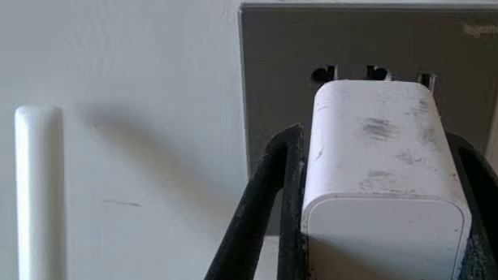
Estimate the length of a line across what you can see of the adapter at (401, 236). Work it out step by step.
True size: about 2.9 cm
Endpoints: (305, 234), (467, 239)
Apparent size = sqrt((467 - 305)^2 + (239 - 234)^2) = 162 px
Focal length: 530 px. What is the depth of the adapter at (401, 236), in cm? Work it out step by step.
Distance = focal length * true size / apparent size = 530 * 2.9 / 162 = 9.5 cm
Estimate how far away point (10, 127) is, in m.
0.184
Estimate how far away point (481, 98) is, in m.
0.180
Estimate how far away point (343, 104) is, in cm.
11.6
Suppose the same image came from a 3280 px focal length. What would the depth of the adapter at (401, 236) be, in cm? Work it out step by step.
Distance = focal length * true size / apparent size = 3280 * 2.9 / 162 = 58.7 cm
